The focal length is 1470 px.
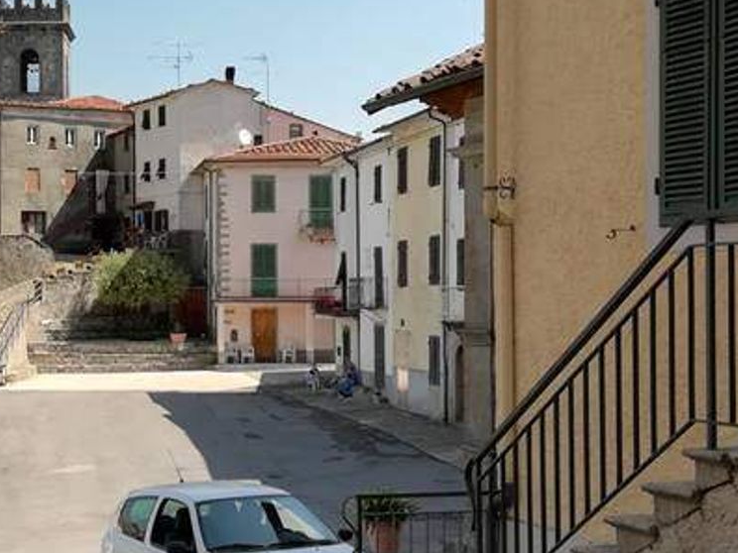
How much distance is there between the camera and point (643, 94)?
9.34 m

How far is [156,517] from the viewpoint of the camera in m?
14.0

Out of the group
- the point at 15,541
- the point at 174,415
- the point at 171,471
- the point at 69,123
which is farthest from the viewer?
the point at 69,123

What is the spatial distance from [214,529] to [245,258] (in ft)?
144

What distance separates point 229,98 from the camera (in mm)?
68541

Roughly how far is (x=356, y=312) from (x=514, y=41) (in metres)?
35.5

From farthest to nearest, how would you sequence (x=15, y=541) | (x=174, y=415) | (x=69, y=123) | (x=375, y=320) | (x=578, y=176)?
(x=69, y=123)
(x=375, y=320)
(x=174, y=415)
(x=15, y=541)
(x=578, y=176)

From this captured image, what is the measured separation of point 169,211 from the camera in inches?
2661

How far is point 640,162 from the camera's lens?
9397mm

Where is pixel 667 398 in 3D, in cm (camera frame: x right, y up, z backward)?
(174, -73, -909)

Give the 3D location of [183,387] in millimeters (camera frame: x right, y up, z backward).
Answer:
(-5696, -3432, -44881)

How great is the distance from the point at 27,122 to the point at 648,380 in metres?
68.7

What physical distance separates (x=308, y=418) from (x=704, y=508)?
30.9 meters

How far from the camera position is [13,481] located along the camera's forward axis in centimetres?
2639

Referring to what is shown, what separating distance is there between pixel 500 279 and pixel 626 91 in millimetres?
1932

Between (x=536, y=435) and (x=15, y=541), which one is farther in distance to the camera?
(x=15, y=541)

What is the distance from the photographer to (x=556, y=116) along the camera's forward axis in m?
10.4

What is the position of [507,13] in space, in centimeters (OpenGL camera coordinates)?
(97, 189, -1087)

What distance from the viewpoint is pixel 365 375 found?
4543 centimetres

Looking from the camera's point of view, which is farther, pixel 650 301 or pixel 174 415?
pixel 174 415

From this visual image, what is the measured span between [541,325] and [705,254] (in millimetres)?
2980

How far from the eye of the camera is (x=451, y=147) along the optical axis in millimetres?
35773

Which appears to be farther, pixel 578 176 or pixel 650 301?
pixel 578 176
